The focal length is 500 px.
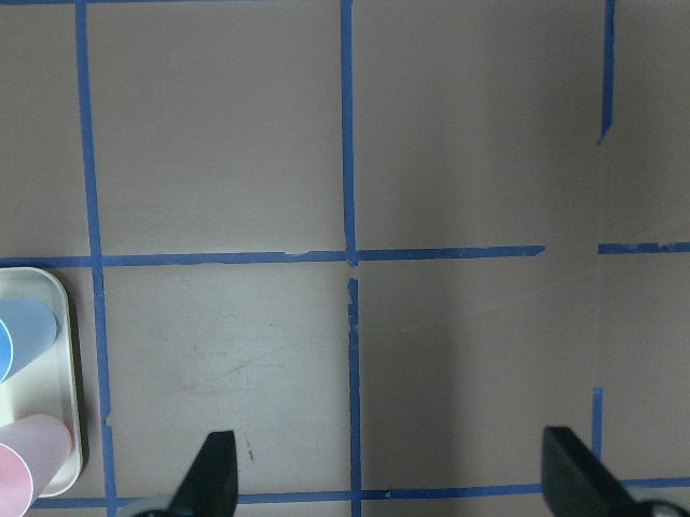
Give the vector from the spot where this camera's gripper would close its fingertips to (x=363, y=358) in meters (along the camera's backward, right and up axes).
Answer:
(-0.323, 0.002, -0.039)

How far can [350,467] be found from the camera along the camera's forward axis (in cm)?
49.3

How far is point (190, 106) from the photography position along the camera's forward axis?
1.505 feet

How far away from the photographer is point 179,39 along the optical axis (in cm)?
45.3

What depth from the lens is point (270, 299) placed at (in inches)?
18.77

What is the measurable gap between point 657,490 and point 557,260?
0.261m

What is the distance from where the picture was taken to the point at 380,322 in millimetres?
481

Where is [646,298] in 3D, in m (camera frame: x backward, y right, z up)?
(-0.485, 0.289, -0.040)

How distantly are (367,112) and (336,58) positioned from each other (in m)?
0.056

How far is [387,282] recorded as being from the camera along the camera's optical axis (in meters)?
0.478

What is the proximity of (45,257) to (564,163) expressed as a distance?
0.497 meters

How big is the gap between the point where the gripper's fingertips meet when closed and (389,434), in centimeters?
35.2

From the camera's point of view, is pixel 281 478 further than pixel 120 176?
Yes

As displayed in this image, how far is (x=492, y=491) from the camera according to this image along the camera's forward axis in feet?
1.635

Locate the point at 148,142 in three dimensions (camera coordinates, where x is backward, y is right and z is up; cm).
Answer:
(-46.1, -18.6, 10.7)

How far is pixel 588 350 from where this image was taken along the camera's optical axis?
488 millimetres

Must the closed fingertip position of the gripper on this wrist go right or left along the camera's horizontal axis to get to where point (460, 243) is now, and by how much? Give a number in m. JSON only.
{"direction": "right", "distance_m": 0.094}

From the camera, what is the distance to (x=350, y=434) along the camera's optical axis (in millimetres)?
490

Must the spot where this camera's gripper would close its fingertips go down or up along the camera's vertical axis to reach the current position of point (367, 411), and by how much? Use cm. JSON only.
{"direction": "down", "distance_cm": 9.3}

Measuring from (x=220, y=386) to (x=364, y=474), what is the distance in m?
0.167

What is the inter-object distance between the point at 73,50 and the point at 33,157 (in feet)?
0.345

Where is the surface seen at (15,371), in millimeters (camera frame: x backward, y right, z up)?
(-404, -272, -92)

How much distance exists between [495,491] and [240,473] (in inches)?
10.00
